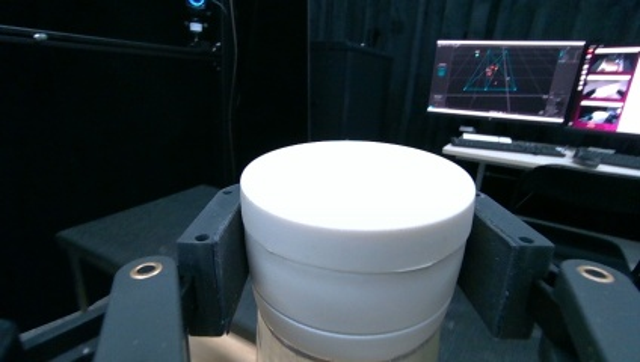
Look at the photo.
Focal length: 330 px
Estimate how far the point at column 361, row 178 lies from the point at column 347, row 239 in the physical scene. 2.3 cm.
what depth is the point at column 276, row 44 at 129.8 cm.
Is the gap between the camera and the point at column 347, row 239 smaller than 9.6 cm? Yes.
